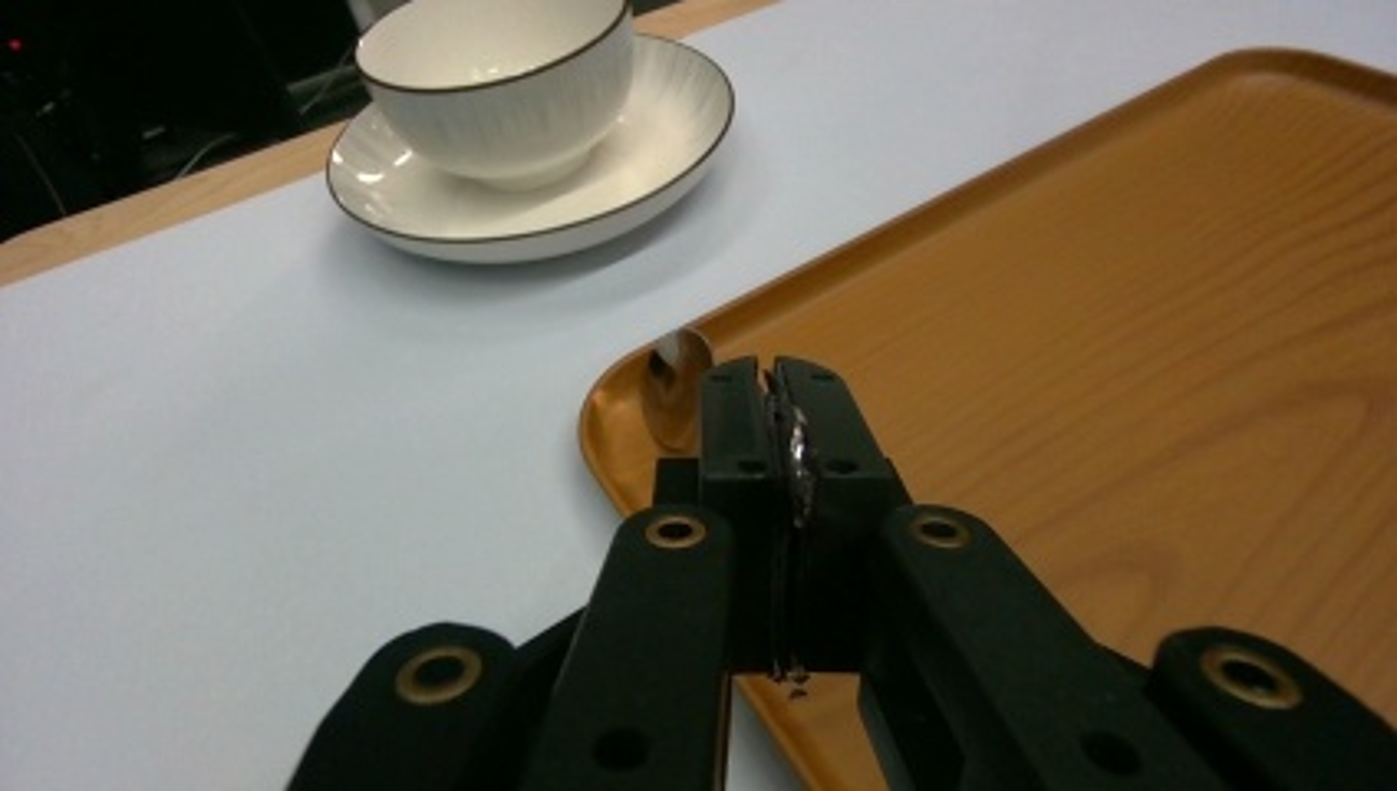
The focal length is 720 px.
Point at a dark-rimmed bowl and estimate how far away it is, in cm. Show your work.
Location: (495, 84)
Endpoints: (373, 92), (627, 92)
Span in the image = 627 - 373 = 254 px
Real span ≈ 9.7 cm
Distance from the camera = focal length · real span / span in the image = 720 · 9.7 / 254 = 27.5 cm
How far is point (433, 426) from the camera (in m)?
0.246
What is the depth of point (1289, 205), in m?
0.272
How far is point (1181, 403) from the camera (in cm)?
21.8
